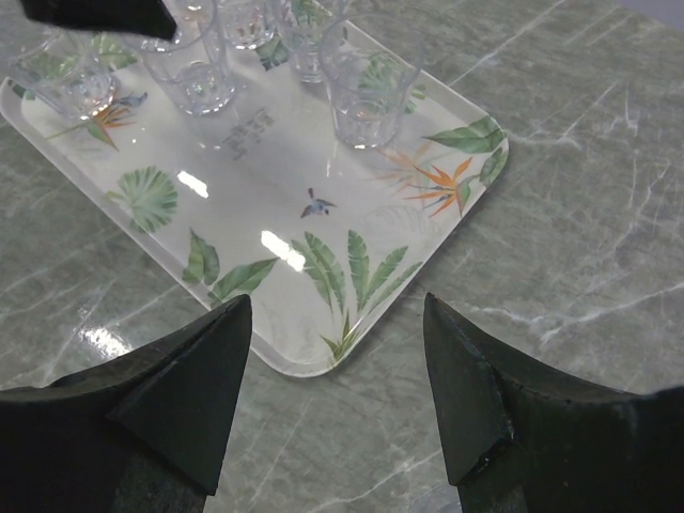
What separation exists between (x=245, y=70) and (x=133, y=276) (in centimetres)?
23.6

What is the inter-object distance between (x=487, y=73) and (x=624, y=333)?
28.6cm

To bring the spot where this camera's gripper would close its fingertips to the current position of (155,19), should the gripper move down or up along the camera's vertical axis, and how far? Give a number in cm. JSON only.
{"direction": "up", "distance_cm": 16.6}

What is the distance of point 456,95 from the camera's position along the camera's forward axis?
41.6 centimetres

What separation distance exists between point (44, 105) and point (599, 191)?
0.562 meters

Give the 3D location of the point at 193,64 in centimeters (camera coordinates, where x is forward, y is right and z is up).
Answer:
(43.7, -16.3, 19.9)

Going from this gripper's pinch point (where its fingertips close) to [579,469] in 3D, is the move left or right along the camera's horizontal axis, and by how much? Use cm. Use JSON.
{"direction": "right", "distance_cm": 3.4}

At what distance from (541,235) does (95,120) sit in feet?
1.479

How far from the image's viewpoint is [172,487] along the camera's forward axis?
0.086m

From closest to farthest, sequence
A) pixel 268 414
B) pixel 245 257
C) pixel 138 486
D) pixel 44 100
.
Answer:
pixel 138 486
pixel 268 414
pixel 245 257
pixel 44 100

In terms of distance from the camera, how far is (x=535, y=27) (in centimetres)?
45.9

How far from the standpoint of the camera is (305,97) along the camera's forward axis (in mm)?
424

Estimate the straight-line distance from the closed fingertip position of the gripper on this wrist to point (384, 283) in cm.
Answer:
21.9

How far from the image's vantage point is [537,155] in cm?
40.9

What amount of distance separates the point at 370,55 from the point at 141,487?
0.443 m

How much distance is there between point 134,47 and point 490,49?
0.380m

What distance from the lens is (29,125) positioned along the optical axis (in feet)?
1.384

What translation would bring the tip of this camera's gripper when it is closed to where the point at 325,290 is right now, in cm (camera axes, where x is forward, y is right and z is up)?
(21.5, -1.6, -1.3)

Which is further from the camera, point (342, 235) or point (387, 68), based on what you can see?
point (387, 68)

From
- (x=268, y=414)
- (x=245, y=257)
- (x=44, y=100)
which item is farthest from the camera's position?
(x=44, y=100)

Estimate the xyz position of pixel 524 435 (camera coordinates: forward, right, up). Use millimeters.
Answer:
(64, 27, -28)

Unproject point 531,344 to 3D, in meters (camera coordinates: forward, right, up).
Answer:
(0.353, 0.153, -0.076)

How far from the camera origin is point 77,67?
0.441 metres

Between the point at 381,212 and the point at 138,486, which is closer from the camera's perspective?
the point at 138,486

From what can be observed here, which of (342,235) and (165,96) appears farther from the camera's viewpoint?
(165,96)

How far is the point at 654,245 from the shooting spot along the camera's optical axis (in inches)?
14.94

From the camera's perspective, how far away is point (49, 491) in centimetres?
5.6
